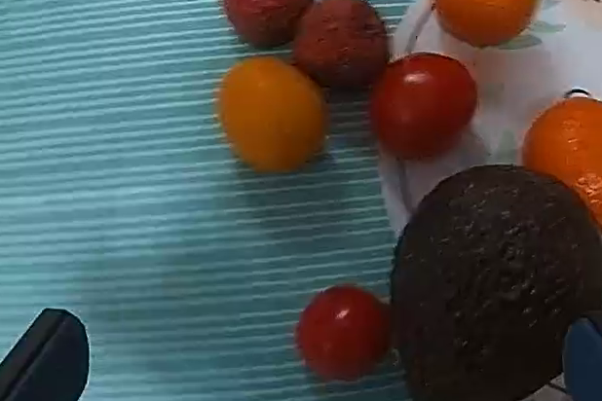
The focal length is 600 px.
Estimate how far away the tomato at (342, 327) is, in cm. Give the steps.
Real size ≈ 2.7 cm
Edges: (342, 285), (342, 382)
Size in the image = 382 − 285 = 97 px
Distance from the camera = focal length × real size / size in the image = 600 × 2.7 / 97 = 16.7 cm
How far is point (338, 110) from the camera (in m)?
0.20
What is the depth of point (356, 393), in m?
0.17
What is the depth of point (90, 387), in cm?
16.4
